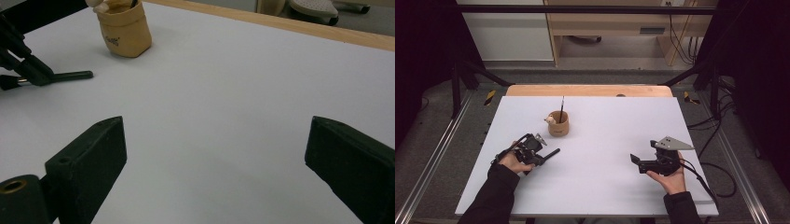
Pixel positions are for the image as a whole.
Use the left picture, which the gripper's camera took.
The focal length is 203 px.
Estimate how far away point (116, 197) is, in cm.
18.9
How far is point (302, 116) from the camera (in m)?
0.235
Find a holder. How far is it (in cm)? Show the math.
Pixel: (124, 30)
Edge pixels: (101, 33), (146, 20)
Apparent span = sqrt((146 - 101)**2 + (33 - 20)**2) = 47 px
Actual span ~ 7.7 cm
Distance from the camera = focal length * actual span / apparent span = 203 * 7.7 / 47 = 33.3 cm
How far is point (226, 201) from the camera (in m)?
0.178
